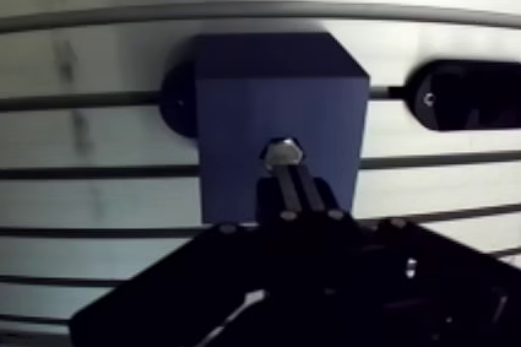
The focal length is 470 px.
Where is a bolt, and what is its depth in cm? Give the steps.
Location: (280, 148)
Opposite edges: (261, 157), (301, 149)
Apparent size = sqrt((301 - 261)^2 + (157 - 149)^2) = 41 px
Physical size: about 1.8 cm
Distance from the camera = focal length * physical size / apparent size = 470 * 1.8 / 41 = 20.6 cm
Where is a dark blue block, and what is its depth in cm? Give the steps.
Location: (282, 82)
Opposite edges: (198, 131), (364, 116)
Apparent size = sqrt((364 - 198)^2 + (131 - 116)^2) = 167 px
Physical size: about 7.3 cm
Distance from the camera = focal length * physical size / apparent size = 470 * 7.3 / 167 = 20.5 cm
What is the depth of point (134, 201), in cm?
30.5
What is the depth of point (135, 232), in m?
0.323
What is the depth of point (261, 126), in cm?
20.1
